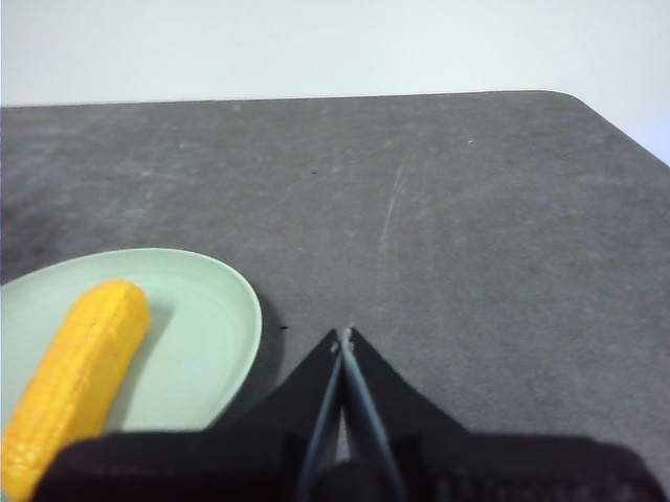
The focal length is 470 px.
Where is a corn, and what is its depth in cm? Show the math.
Position in the image: (79, 371)
Endpoints: (36, 372), (108, 412)
Span in pixels = sqrt((108 - 36)**2 + (412 - 372)**2) = 82 px
Actual span ~ 4.0 cm
Depth = focal length * actual span / span in pixels = 470 * 4.0 / 82 = 22.9 cm
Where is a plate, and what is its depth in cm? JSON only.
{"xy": [209, 324], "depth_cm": 30.9}
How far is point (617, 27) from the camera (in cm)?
67.6
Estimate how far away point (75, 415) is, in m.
0.22
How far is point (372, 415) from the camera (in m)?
0.09
